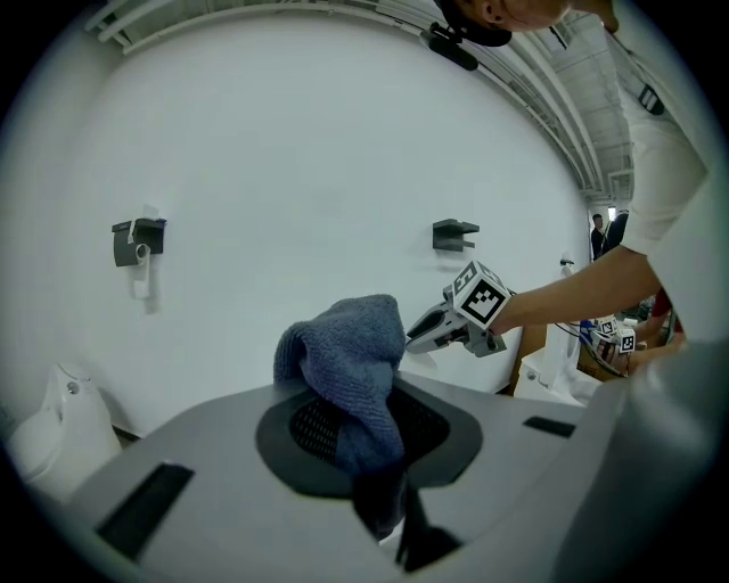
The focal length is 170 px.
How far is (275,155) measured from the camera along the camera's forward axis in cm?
42.4

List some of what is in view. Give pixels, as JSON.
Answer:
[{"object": "blue cloth", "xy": [347, 359]}]

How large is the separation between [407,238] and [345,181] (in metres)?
0.287

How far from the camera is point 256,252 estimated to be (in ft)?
1.487

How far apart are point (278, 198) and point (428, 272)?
57.8 centimetres

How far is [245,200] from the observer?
420 mm

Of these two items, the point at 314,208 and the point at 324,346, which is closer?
the point at 324,346

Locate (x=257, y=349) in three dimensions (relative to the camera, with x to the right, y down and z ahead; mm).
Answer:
(-343, 193, 484)

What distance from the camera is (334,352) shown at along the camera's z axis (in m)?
0.076

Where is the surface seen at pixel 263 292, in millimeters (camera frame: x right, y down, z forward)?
(-304, 9, 473)

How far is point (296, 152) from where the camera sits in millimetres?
443

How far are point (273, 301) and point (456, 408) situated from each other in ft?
1.735

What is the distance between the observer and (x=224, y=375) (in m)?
0.455

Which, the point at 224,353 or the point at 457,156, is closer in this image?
the point at 224,353

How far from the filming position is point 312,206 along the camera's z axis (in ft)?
1.591

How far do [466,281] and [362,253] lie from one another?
36.2 centimetres

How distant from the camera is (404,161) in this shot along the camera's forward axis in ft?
1.824

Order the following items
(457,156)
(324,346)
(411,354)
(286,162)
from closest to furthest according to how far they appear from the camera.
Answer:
(324,346) < (411,354) < (286,162) < (457,156)
